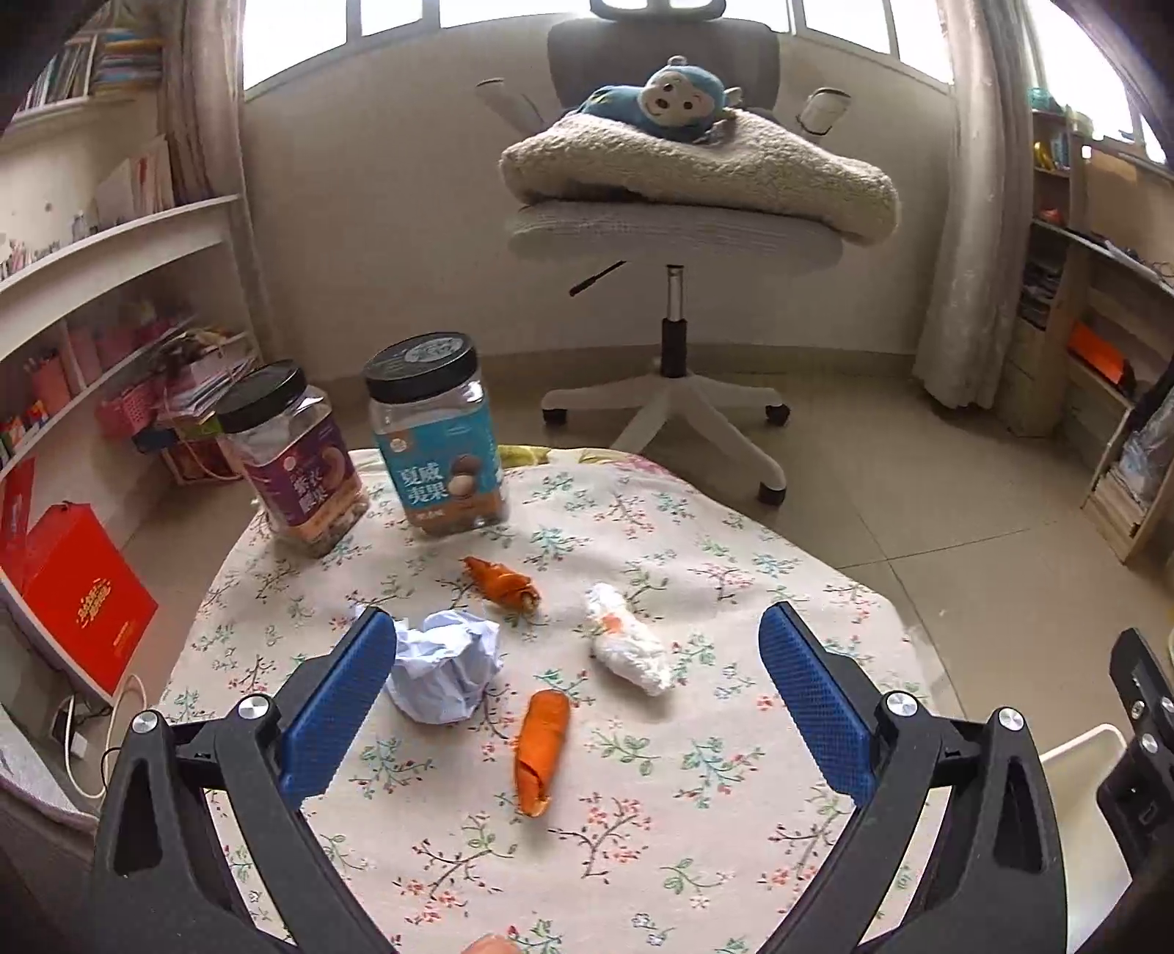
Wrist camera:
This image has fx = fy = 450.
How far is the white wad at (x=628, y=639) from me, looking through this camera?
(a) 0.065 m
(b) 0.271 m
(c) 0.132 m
(b) 0.271 m
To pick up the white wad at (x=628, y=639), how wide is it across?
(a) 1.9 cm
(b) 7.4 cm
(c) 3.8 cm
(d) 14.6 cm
(c) 3.8 cm
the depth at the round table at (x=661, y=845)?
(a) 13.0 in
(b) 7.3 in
(b) 7.3 in
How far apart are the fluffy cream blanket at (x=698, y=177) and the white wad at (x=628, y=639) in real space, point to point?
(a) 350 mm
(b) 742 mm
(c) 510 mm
(c) 510 mm
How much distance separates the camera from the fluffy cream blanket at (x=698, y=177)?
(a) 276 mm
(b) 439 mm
(b) 439 mm
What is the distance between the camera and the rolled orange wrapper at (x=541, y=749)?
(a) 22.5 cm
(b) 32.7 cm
(a) 22.5 cm
